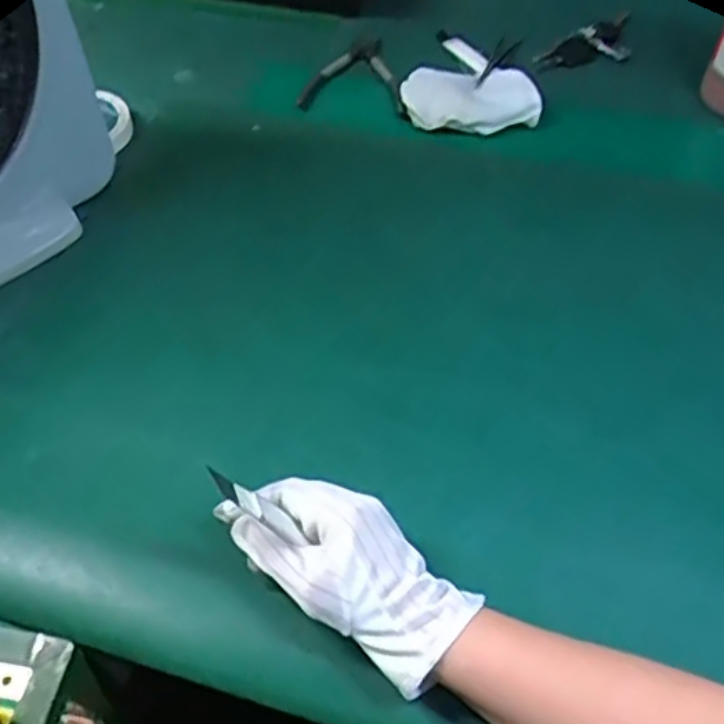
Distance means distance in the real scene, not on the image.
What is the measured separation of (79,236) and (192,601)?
34.1 cm

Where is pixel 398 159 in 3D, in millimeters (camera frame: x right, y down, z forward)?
(33, -185, 700)

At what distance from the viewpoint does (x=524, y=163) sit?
666 mm

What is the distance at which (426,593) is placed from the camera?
416mm

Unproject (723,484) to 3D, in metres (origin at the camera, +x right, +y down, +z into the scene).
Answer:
(0.280, 0.095, 0.595)

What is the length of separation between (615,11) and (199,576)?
2.158ft

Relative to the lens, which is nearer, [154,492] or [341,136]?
[154,492]

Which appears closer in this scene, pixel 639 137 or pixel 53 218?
pixel 53 218

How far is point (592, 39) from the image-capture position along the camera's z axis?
82.9 cm

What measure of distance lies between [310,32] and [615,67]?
1.064ft

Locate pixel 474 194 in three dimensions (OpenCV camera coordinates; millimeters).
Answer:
(98, -146, 670)

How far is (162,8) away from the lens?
852mm

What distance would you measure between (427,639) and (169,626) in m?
0.161

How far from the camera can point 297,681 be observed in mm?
442

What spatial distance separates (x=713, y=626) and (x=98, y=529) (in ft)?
1.300

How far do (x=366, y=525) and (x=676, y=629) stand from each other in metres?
0.221

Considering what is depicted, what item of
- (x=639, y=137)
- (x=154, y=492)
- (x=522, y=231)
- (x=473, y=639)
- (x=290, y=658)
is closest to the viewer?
(x=473, y=639)

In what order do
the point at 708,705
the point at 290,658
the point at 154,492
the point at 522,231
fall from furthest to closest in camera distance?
1. the point at 522,231
2. the point at 154,492
3. the point at 290,658
4. the point at 708,705

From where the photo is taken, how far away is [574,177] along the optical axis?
0.635 metres

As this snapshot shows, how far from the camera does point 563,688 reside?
383mm

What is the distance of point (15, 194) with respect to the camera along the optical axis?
0.606 metres

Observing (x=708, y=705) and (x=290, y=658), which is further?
(x=290, y=658)

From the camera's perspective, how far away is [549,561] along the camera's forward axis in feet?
1.671
